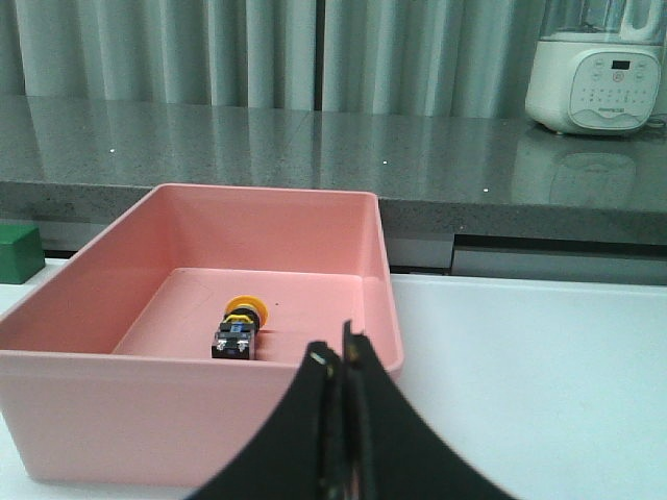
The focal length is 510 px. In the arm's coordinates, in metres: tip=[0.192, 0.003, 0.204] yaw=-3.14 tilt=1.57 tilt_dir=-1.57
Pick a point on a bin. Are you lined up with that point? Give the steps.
Bin: pixel (208, 418)
Spot straight below the gripper: below the picture
Gap right in the picture ≈ -0.073 m
Gap up in the picture ≈ 0.141 m
Picture right, in the arm's axes = (cos(yaw), sin(yaw)) = (cos(-3.14), sin(-3.14)) = (-1.000, -0.002)
Picture up, in the arm's axes = (-sin(yaw), cos(yaw)) = (0.002, -1.000)
Move = gap right × picture right + gap up × picture up = -0.073 × (-1.000, -0.002) + 0.141 × (0.002, -1.000) = (0.073, -0.141) m
Goal = tip + move = (0.192, 0.003) + (0.073, -0.141) = (0.265, -0.138) m
Distance to move = √(0.073² + (-0.141)²) = 0.159 m
Lined up (within 0.02 m)? 0.159 ≥ 0.02, so no
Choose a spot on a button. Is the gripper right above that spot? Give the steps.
Button: pixel (238, 327)
Spot straight below the gripper: below the picture
Gap right in the picture ≈ -0.080 m
Gap up in the picture ≈ 0.268 m
Picture right, in the arm's axes = (cos(yaw), sin(yaw)) = (cos(-3.14), sin(-3.14)) = (-1.000, -0.002)
Picture up, in the arm's axes = (-sin(yaw), cos(yaw)) = (0.002, -1.000)
Move = gap right × picture right + gap up × picture up = -0.080 × (-1.000, -0.002) + 0.268 × (0.002, -1.000) = (0.081, -0.268) m
Goal = tip + move = (0.192, 0.003) + (0.081, -0.268) = (0.273, -0.265) m
Distance to move = √(0.081² + (-0.268)²) = 0.280 m
Lined up (within 0.02 m)? 0.280 ≥ 0.02, so no
